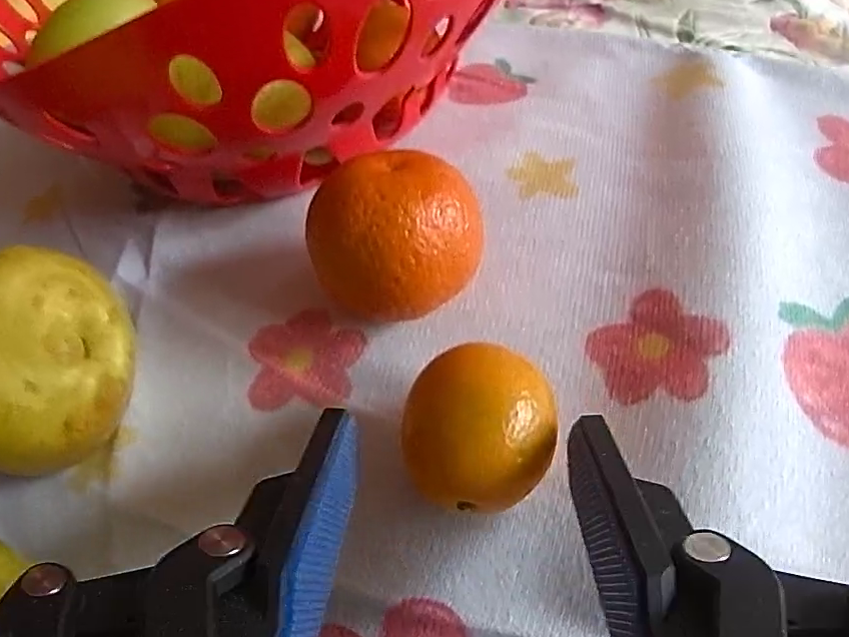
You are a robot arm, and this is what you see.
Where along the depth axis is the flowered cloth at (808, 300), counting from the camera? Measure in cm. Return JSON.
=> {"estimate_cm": 15.6}
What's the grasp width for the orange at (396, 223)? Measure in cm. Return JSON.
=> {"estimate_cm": 4.5}
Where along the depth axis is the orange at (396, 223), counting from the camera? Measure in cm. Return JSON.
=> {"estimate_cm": 14.2}
